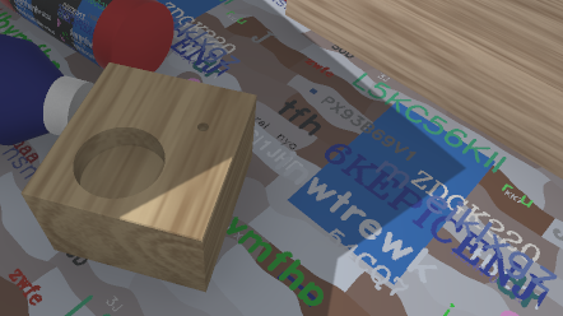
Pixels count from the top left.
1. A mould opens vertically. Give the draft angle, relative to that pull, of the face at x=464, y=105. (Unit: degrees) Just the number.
0
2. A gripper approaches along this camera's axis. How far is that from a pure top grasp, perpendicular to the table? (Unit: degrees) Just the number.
39
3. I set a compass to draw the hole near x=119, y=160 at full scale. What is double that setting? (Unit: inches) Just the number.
1.5
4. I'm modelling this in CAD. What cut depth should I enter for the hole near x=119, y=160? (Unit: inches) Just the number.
0.5
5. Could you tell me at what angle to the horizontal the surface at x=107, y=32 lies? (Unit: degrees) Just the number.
50
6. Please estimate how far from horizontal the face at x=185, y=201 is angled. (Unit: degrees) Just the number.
0
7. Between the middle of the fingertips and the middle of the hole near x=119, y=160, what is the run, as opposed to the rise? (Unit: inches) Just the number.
4.2
